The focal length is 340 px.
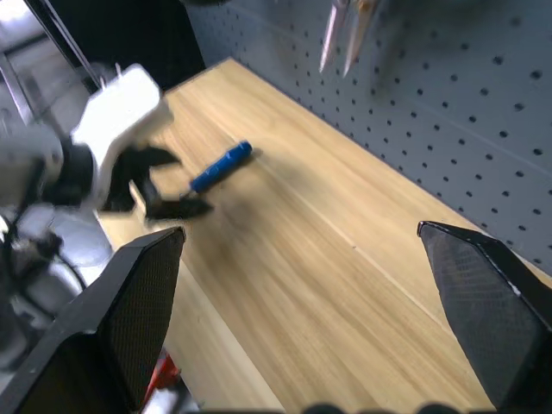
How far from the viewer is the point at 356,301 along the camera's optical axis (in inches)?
11.58

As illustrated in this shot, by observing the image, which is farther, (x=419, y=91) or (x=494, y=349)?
(x=419, y=91)

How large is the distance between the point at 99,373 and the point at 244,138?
0.393 meters

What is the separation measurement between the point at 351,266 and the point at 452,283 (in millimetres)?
229

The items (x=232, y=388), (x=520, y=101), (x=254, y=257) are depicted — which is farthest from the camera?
(x=254, y=257)

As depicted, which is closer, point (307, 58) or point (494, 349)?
point (494, 349)

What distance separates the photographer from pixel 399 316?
282 mm

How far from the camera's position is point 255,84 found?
0.500 meters

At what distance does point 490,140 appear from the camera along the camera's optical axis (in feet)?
0.832

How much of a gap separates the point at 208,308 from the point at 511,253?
0.274 m

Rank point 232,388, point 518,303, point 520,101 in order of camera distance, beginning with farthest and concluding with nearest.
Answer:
point 232,388 → point 520,101 → point 518,303

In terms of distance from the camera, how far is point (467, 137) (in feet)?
0.882

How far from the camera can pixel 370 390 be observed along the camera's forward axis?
256 mm

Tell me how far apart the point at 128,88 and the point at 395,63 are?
0.215 m

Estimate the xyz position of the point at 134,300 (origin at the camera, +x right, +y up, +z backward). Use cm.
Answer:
(-2.9, -2.0, -7.1)

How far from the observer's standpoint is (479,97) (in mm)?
240

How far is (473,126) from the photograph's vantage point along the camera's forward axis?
0.257 metres

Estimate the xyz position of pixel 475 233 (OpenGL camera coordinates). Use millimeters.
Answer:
(51, -7, -85)

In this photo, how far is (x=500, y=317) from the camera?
2.69 inches

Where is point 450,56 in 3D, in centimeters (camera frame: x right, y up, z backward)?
(12.6, 10.6, -23.8)

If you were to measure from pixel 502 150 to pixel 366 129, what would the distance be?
0.142m

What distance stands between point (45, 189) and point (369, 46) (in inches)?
10.98

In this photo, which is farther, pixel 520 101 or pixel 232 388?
pixel 232 388
